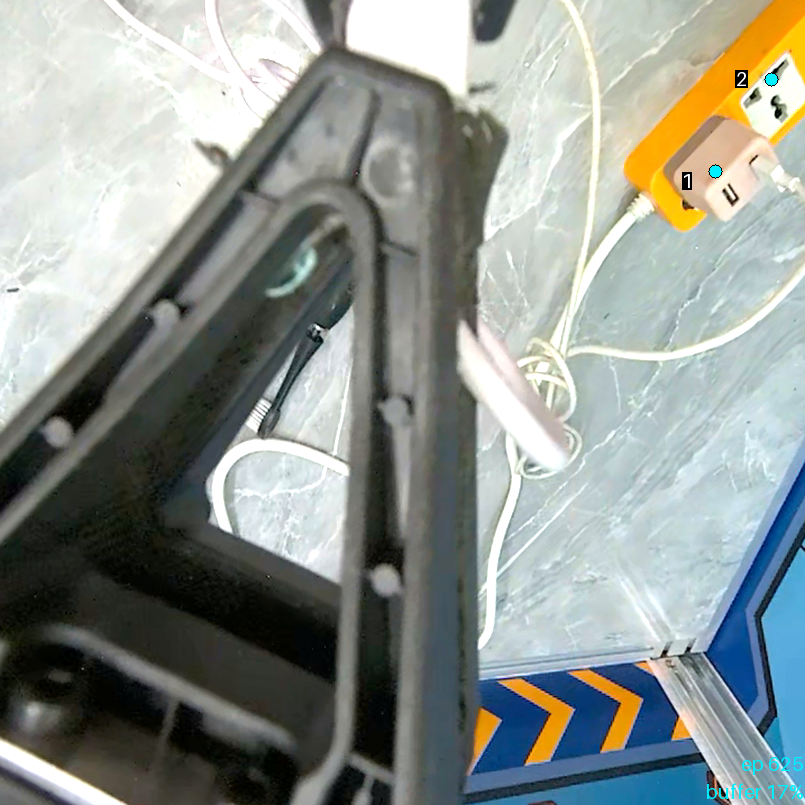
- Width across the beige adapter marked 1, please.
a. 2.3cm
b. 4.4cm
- b
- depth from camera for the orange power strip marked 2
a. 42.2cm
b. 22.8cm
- a
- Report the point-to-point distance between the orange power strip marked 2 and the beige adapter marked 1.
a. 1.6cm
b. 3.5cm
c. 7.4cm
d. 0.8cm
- c
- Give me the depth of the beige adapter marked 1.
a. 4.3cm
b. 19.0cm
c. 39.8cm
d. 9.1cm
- c
